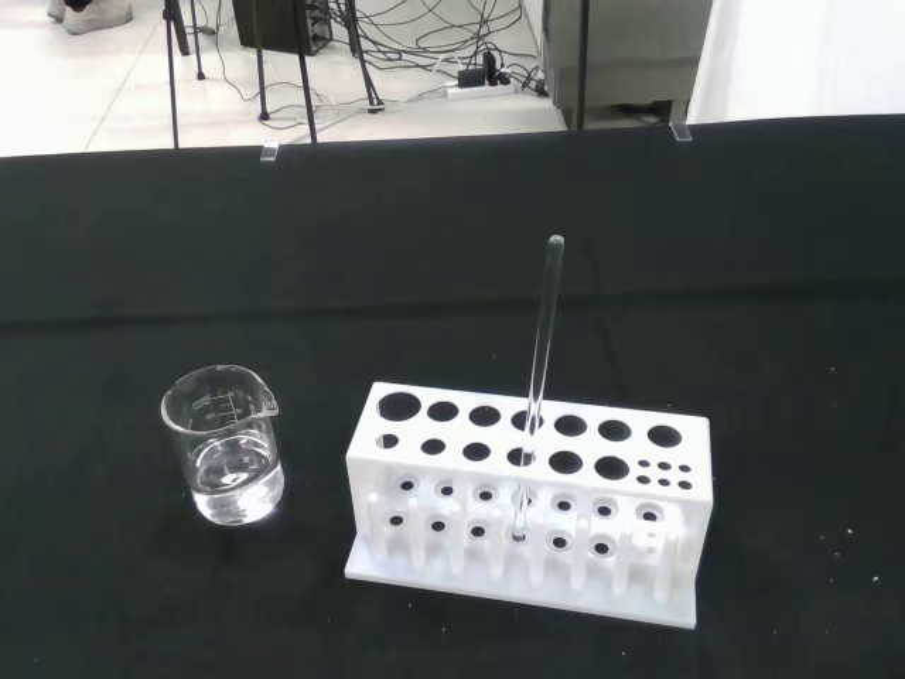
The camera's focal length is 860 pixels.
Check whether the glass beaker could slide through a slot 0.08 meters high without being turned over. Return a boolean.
false
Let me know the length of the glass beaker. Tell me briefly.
I'd put the glass beaker at 0.114 meters.
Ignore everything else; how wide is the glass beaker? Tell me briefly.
About 0.062 meters.
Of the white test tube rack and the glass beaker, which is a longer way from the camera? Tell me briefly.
I'd go with the glass beaker.
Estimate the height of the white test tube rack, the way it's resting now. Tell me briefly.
It's 0.090 meters tall.
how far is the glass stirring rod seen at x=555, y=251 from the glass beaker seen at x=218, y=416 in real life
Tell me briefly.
Approximately 0.303 meters.
